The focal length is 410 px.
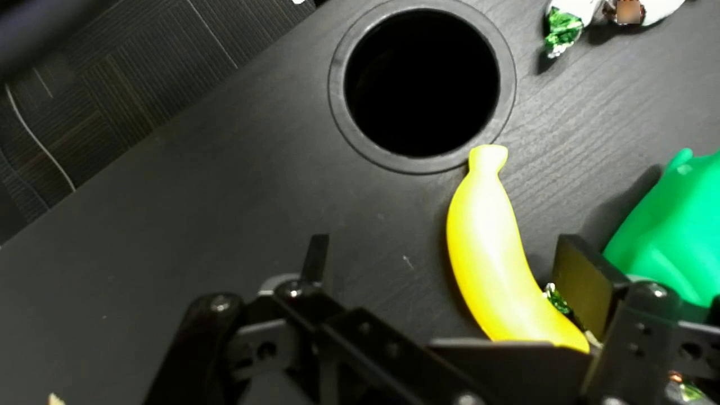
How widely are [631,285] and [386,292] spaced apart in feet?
0.327

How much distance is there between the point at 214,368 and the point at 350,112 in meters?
0.142

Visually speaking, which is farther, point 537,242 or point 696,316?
point 537,242

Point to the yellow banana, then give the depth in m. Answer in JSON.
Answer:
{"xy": [492, 242], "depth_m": 0.176}

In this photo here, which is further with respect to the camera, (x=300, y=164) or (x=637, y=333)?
(x=300, y=164)

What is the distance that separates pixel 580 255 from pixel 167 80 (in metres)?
1.100

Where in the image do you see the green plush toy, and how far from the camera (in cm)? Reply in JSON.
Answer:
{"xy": [675, 230], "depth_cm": 14.6}

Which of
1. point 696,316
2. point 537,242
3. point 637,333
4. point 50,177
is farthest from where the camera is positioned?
point 50,177

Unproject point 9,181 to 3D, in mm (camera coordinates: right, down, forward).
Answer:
(-887, -54, 1038)

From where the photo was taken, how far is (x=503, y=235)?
0.580 feet

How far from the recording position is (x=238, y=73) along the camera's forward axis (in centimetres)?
20.6

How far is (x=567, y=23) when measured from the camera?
188mm

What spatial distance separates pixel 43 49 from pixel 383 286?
127.9cm

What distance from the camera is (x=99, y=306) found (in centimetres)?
20.2

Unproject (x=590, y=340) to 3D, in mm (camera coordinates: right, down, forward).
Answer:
(93, 56, 169)

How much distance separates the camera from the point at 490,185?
0.609 feet

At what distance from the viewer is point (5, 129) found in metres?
1.051

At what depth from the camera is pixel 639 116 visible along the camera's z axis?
0.626 ft

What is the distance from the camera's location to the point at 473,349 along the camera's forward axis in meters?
0.095
